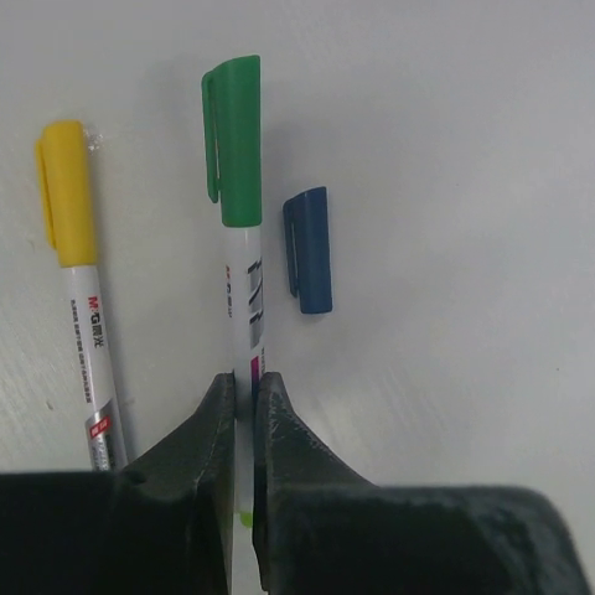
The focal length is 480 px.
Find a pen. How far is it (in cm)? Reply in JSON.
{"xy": [231, 86], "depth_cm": 11.6}
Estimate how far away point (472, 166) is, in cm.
18.4
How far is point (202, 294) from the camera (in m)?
0.157
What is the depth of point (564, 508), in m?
0.202
